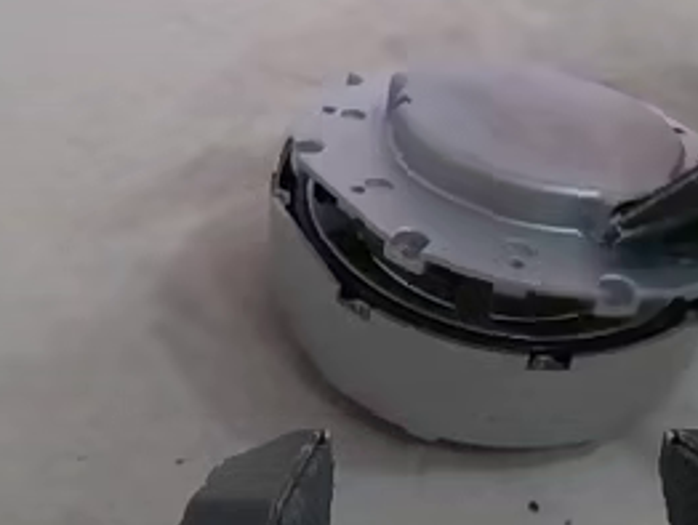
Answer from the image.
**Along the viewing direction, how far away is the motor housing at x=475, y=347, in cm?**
I'd estimate 17.4 centimetres.

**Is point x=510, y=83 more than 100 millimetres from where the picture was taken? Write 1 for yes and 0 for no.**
1

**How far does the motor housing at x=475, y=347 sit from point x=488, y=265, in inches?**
That's roughly 0.5 inches.

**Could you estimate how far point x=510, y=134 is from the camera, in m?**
Estimated at 0.197 metres.

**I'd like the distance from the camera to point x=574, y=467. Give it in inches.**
Roughly 7.4 inches from the viewpoint.

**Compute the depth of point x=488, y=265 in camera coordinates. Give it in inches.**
Looks like 6.9 inches.

